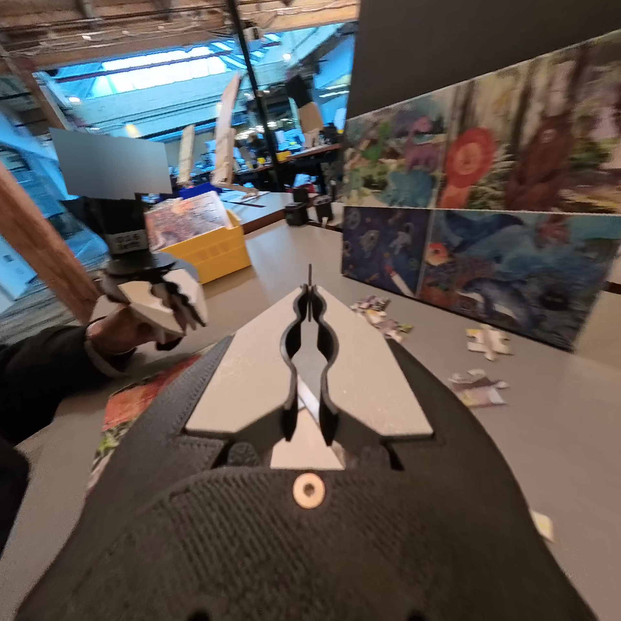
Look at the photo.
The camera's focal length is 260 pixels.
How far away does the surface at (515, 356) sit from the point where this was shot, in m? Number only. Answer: 0.236
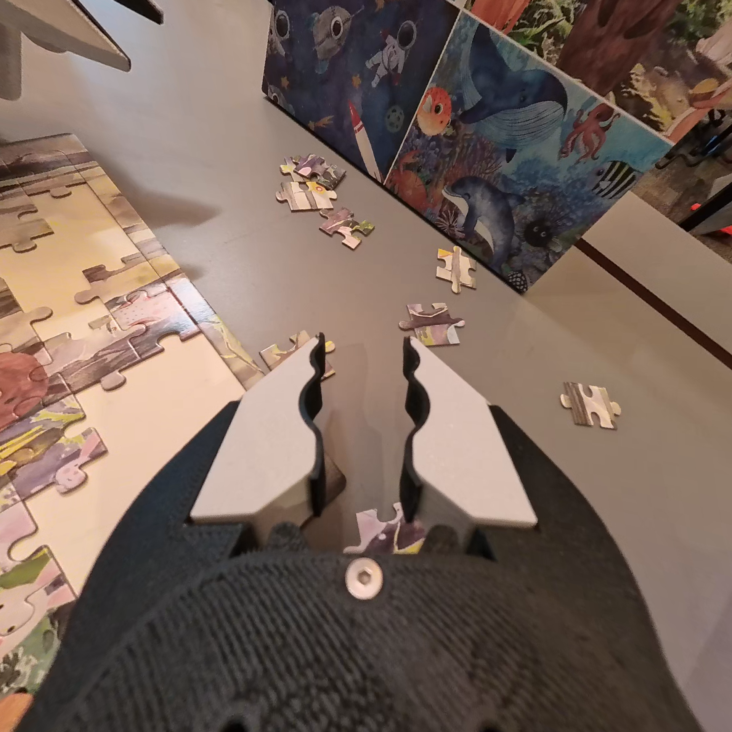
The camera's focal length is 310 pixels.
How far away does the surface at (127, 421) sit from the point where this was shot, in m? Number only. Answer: 0.147
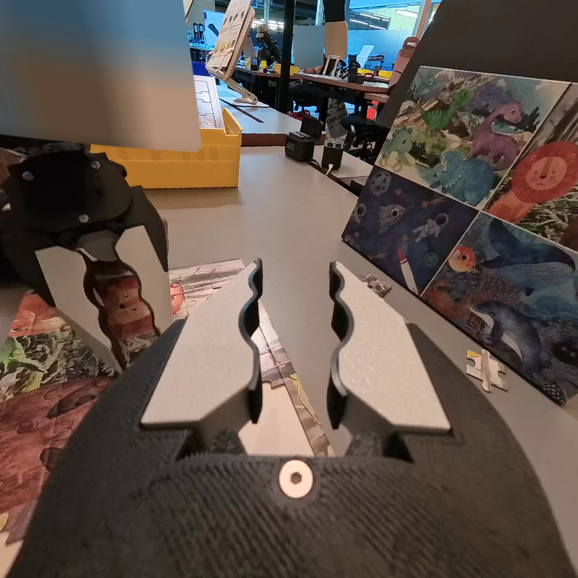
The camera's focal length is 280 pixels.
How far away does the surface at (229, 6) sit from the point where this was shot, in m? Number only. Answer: 1.134
